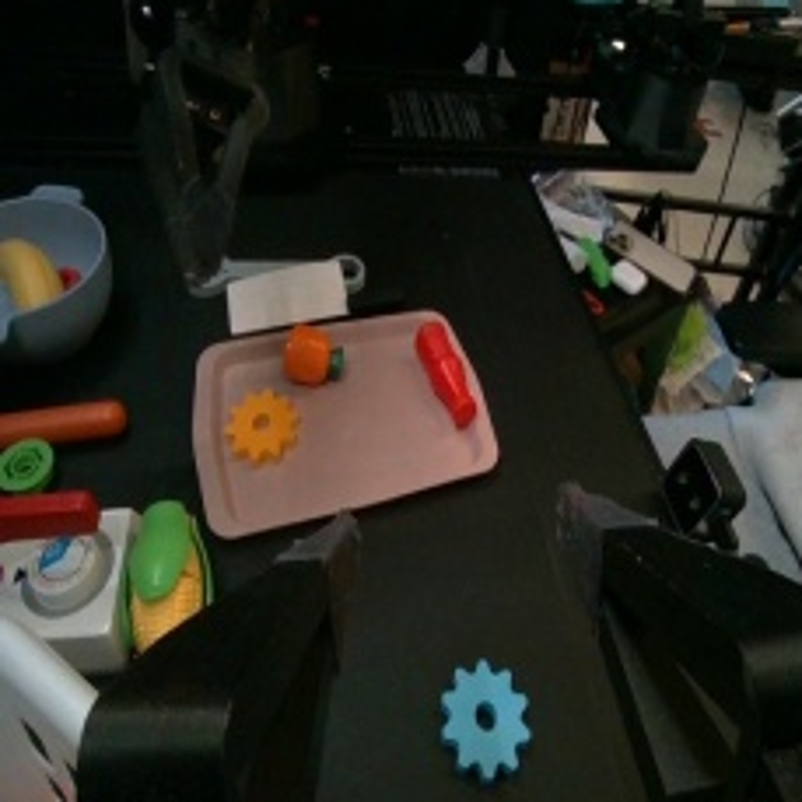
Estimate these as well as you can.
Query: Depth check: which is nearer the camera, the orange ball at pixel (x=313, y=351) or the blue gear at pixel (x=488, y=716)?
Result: It's the blue gear.
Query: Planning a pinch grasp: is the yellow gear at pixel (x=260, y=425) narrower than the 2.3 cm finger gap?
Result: no
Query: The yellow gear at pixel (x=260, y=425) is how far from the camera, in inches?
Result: It's roughly 17.2 in from the lens.
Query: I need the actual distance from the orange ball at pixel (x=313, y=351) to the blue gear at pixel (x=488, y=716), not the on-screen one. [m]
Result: Around 0.255 m, point to point.
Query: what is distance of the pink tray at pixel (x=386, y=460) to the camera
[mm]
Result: 434 mm.
